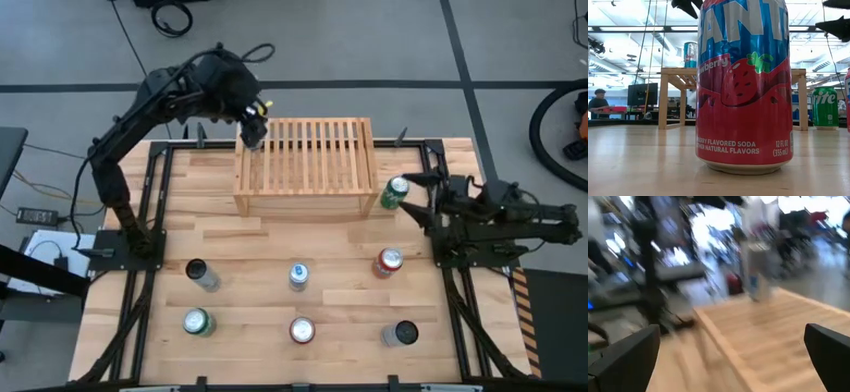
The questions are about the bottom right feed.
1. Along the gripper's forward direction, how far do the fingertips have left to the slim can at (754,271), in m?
0.388
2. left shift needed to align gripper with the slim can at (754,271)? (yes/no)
No
